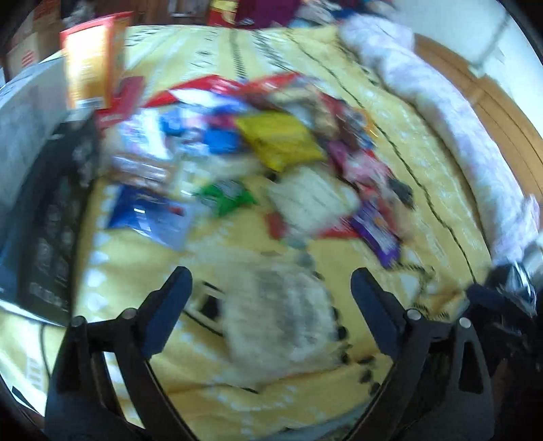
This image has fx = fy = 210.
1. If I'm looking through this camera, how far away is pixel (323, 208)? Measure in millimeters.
~220 millimeters
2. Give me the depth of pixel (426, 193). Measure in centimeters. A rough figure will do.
~34 centimeters
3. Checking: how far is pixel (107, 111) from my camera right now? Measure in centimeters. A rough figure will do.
~20 centimeters
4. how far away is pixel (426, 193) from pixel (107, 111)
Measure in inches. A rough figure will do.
~23 inches
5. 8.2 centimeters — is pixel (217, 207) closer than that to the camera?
no
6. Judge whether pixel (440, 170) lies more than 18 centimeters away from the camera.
yes
